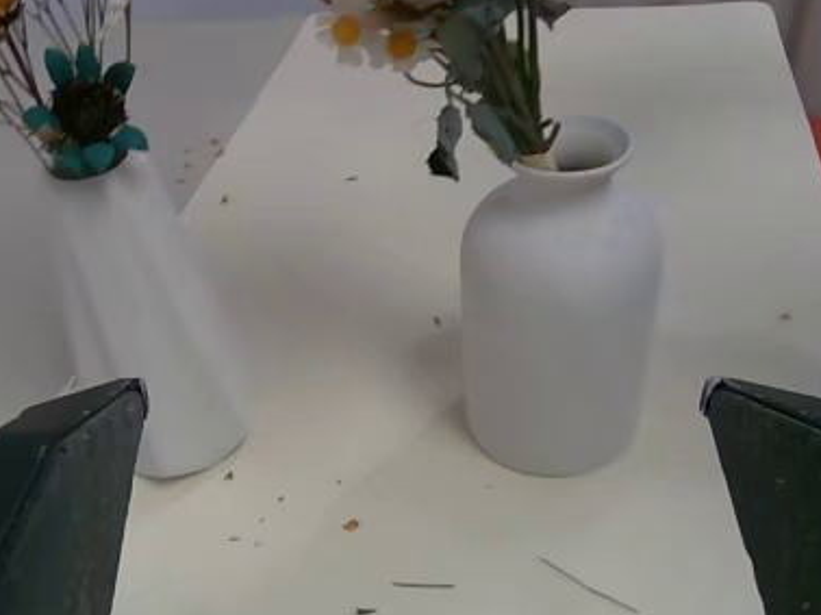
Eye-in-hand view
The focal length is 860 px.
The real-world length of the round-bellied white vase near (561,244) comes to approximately 140mm.
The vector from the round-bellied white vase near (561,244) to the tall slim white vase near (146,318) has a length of 166mm.
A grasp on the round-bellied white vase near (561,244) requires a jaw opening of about 71mm.
